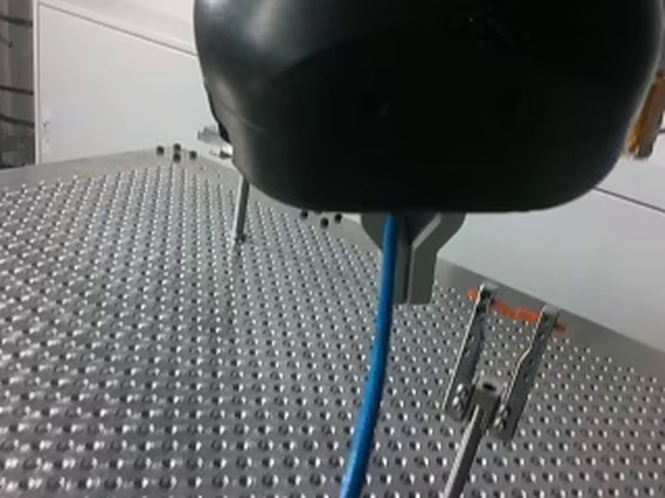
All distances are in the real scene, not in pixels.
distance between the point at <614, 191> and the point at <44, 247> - 85 cm.
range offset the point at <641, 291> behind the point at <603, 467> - 60 cm.
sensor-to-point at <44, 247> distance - 57 cm.
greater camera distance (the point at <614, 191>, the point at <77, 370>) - The point at <614, 191>.
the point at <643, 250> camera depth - 101 cm.
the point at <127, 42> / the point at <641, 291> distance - 128 cm.
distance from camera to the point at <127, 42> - 158 cm.
